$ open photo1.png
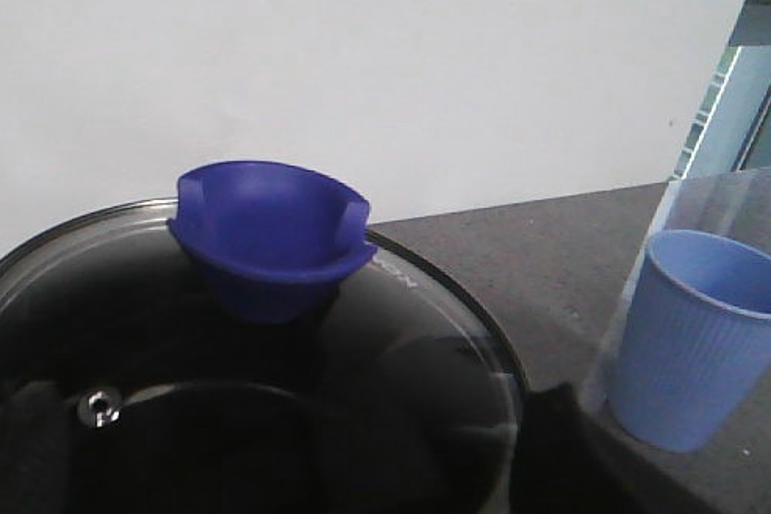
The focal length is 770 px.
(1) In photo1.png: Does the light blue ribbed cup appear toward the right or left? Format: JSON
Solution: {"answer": "right"}
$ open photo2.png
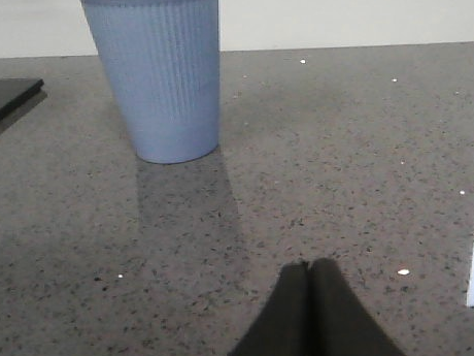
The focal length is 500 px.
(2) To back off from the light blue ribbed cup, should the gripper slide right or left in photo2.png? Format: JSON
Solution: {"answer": "right"}
